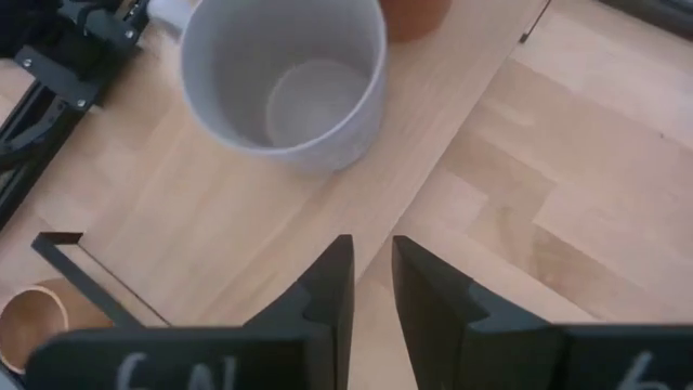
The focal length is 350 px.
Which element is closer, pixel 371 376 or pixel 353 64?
pixel 353 64

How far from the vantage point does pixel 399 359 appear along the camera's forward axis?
0.36m

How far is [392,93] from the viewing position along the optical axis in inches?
9.56

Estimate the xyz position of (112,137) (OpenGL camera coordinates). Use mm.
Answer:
(-307, 78, -460)

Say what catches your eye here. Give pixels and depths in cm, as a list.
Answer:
- grey mug (283, 80): 25.0 cm

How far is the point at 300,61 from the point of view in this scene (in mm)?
245

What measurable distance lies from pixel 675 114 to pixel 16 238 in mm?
786

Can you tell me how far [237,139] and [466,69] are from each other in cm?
15.8

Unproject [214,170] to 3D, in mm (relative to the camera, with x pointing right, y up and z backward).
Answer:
(-96, 19, -261)

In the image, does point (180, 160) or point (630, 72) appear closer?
point (180, 160)

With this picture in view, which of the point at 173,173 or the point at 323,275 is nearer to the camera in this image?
the point at 323,275

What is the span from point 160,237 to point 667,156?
0.47 meters

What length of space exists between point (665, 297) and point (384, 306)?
0.857 feet

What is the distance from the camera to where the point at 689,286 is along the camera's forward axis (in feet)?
1.06

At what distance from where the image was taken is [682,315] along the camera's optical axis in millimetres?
319

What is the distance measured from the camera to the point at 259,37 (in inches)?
8.17

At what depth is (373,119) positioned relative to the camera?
7.56 inches

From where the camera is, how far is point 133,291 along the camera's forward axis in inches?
10.15
